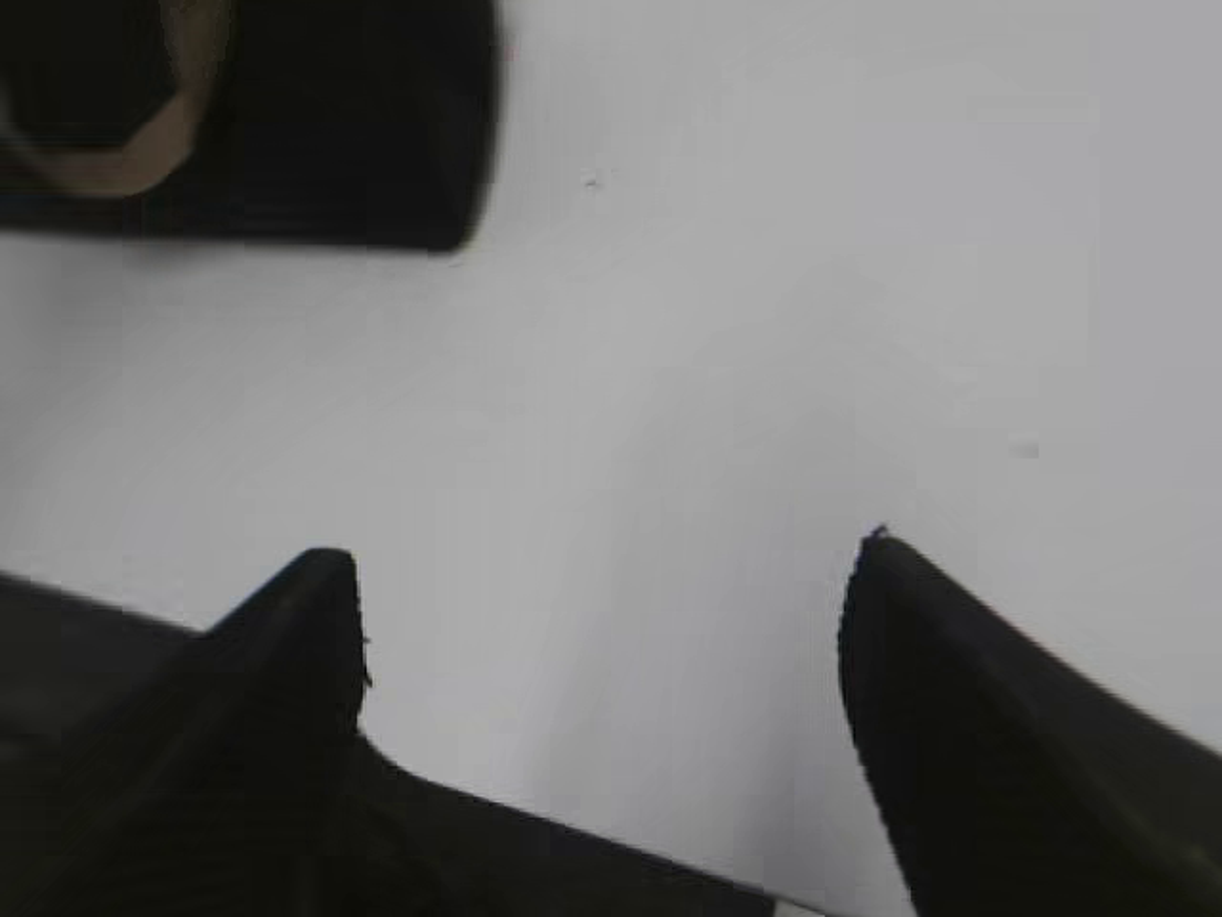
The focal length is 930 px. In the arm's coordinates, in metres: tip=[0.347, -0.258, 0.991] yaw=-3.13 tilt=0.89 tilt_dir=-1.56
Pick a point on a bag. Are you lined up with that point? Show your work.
Bag: pixel (327, 136)
Spot straight below the gripper: (600, 790)
Offset right in the image ~ -0.099 m
Offset up in the image ~ 0.224 m
Image right, in the arm's axes = (cos(yaw), sin(yaw)) = (cos(-3.13), sin(-3.13)) = (-1.000, -0.012)
Image up, in the arm's axes = (-sin(yaw), cos(yaw)) = (0.012, -1.000)
Move = offset right * image right + offset up * image up = -0.099 * (-1.000, -0.012) + 0.224 * (0.012, -1.000) = (0.102, -0.223) m
New position = tip + move = (0.347, -0.258) + (0.102, -0.223) = (0.449, -0.481) m
Length of the move = sqrt(0.102**2 + (-0.223)**2) = 0.245 m
Lined up (within 0.02 m)? 0.245 >= 0.02, so no
